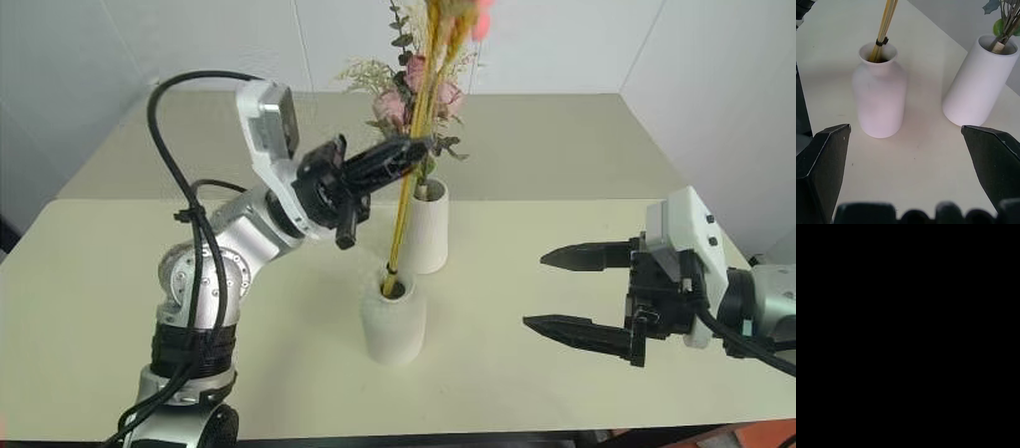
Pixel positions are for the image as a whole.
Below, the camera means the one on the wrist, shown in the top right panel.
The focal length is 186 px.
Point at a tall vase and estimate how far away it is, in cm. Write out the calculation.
Location: (980, 84)
Edges: (959, 69), (1000, 91)
Size in pixels = sqrt((1000 - 959)^2 + (91 - 69)^2) = 47 px
Physical size: about 6.6 cm
Depth = focal length * physical size / size in pixels = 186 * 6.6 / 47 = 26.1 cm
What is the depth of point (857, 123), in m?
0.316
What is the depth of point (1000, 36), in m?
0.242
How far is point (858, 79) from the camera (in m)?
0.230
